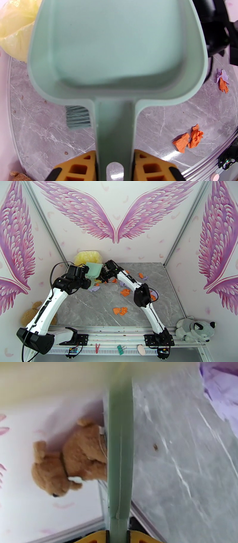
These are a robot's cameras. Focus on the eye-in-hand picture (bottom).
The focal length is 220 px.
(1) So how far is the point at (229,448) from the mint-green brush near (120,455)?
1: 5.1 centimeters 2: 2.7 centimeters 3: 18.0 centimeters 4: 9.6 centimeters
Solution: 3
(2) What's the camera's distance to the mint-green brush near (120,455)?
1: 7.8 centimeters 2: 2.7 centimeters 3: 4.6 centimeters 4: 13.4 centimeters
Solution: 1
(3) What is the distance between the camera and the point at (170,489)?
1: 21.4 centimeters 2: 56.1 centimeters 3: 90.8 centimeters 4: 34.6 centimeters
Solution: 4
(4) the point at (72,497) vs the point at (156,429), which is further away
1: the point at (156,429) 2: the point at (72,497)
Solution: 2
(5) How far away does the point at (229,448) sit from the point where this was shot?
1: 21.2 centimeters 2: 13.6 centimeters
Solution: 1
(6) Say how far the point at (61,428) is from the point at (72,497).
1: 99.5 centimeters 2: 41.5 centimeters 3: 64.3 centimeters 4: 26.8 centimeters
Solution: 4
